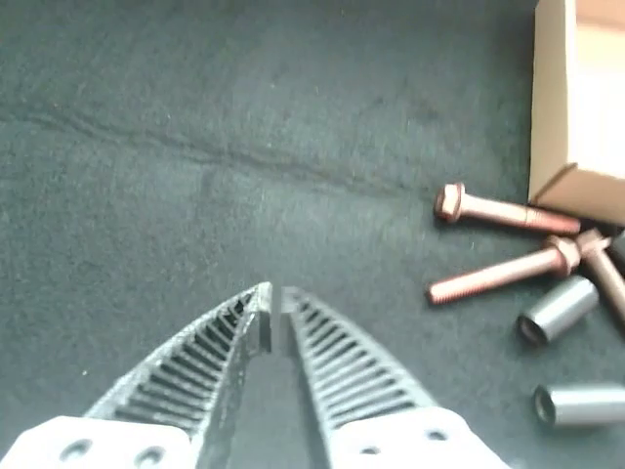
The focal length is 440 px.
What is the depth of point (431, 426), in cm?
7.5
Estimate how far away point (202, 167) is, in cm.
23.5
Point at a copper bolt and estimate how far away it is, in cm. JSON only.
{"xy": [591, 243], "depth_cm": 21.3}
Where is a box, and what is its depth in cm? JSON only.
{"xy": [584, 165], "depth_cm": 19.6}
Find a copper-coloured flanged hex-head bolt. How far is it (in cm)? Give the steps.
Position in the image: (559, 258)
Edges: (434, 283), (579, 251)
Size in pixels = √((579 - 434)² + (283 - 251)²) = 148 px
Real size ≈ 6.8 cm
Distance = focal length · real size / size in pixels = 440 · 6.8 / 148 = 20.2 cm
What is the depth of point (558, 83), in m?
0.229
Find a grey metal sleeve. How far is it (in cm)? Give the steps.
Position in the image: (573, 405)
Edges: (578, 385), (580, 425)
Size in pixels = √((580 - 578)² + (425 - 385)²) = 40 px
Real size ≈ 1.7 cm
Distance = focal length · real size / size in pixels = 440 · 1.7 / 40 = 18.7 cm
